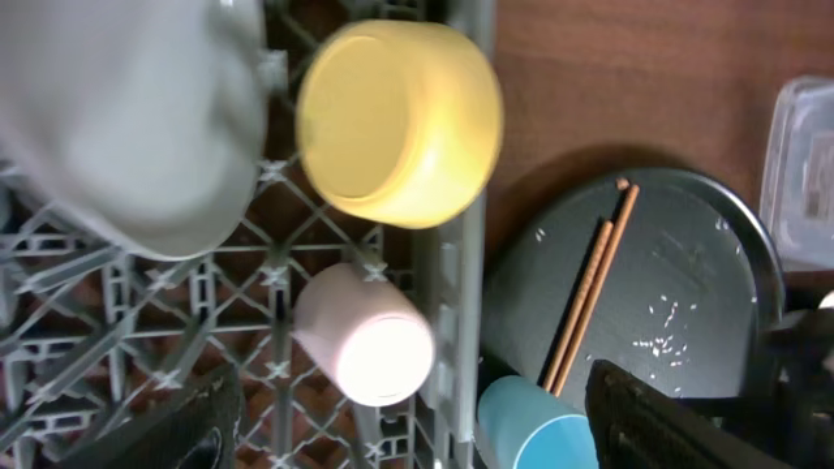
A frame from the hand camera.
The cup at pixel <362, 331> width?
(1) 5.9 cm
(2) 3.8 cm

1

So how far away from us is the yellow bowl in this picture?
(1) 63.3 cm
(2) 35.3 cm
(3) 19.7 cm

3

